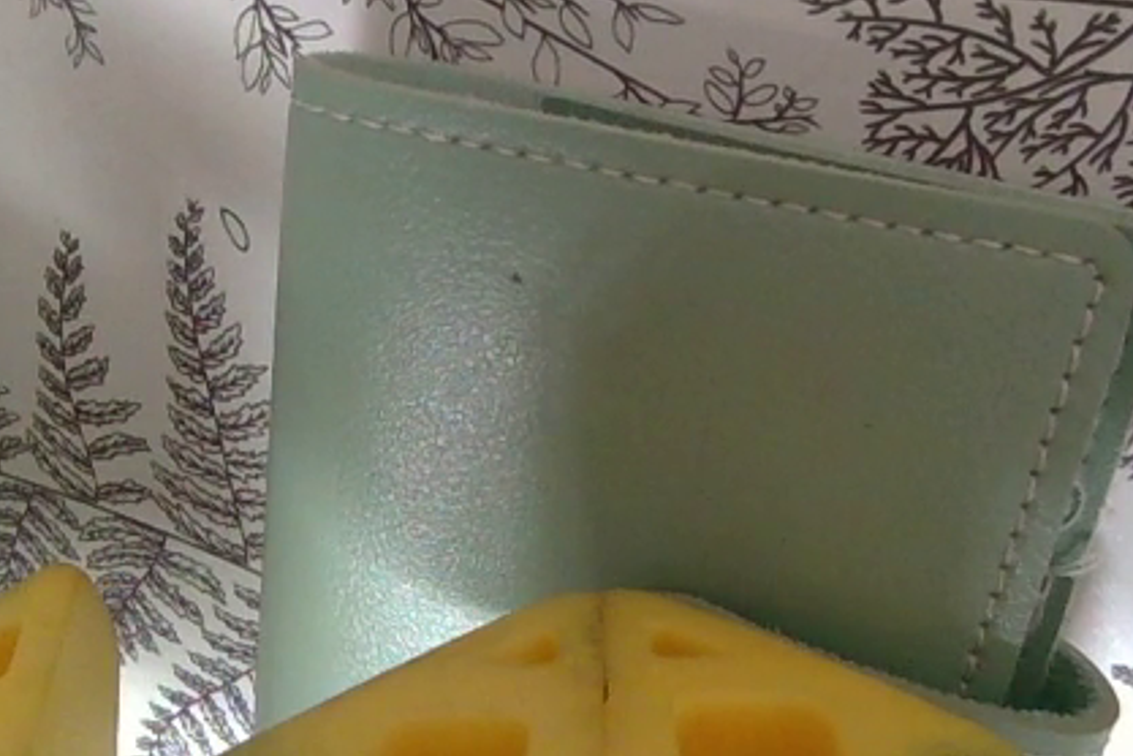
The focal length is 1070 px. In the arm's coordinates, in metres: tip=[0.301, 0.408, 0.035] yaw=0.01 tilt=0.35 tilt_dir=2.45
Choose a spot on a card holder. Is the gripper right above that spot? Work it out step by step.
Card holder: at (601, 346)
Spot straight below the gripper: (651, 535)
Offset right in the picture ≈ 0.000 m
Offset up in the picture ≈ 0.027 m
Picture right, in the arm's axes = (cos(yaw), sin(yaw)) = (cos(0.01), sin(0.01)) = (1.000, 0.010)
Picture up, in the arm's axes = (-sin(yaw), cos(yaw)) = (-0.010, 1.000)
Move = offset right × picture right + offset up × picture up = 0.000 × (1.000, 0.010) + 0.027 × (-0.010, 1.000) = (0.000, 0.027) m
New position = tip + move = (0.301, 0.408) + (0.000, 0.027) = (0.301, 0.435) m
Length of the move = √(0.000² + 0.027²) = 0.027 m
Lined up (within 0.02 m)? 0.027 ≥ 0.02, so no
